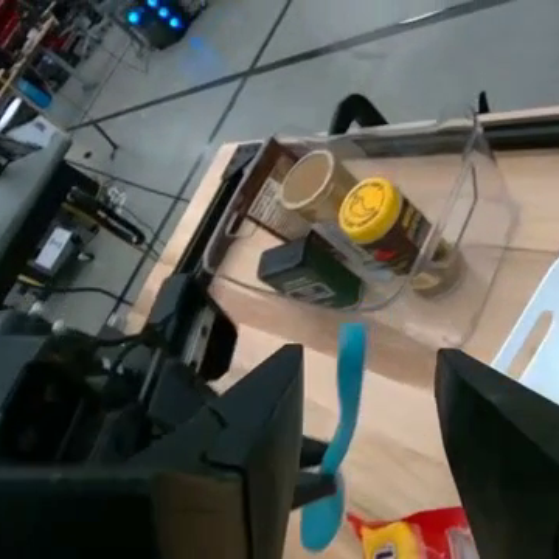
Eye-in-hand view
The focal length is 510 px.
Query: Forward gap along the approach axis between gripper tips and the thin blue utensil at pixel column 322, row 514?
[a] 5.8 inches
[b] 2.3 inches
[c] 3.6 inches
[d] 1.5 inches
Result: [b] 2.3 inches
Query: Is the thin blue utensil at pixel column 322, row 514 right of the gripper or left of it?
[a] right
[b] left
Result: [b] left
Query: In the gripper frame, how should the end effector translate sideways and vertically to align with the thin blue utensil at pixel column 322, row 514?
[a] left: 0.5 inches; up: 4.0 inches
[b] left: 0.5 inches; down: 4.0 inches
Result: [b] left: 0.5 inches; down: 4.0 inches
